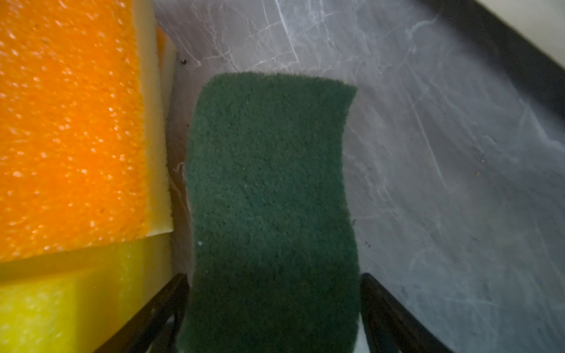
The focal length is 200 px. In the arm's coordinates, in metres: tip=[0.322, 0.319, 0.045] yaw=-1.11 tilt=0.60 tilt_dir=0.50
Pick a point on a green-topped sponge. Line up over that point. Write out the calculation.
Green-topped sponge: at (275, 288)
Spot straight below the gripper: (273, 284)
Offset right in the image: about 0.001 m
Offset up in the image: about 0.006 m, ignoring height (the point only appears below the landing spot because of the viewpoint)
Image right, in the arm's axes = (cos(yaw), sin(yaw)) = (cos(-1.11), sin(-1.11)) = (0.445, -0.896)
Image up, in the arm's axes = (-sin(yaw), cos(yaw)) = (0.896, 0.445)
Move = offset right * image right + offset up * image up = 0.001 * (0.445, -0.896) + 0.006 * (0.896, 0.445) = (0.006, 0.002) m
New position = tip + move = (0.322, 0.319) + (0.006, 0.002) = (0.328, 0.321) m
Length of the move = sqrt(0.006^2 + 0.002^2) = 0.006 m
Already lined up (within 0.02 m)? 0.006 < 0.02, so yes
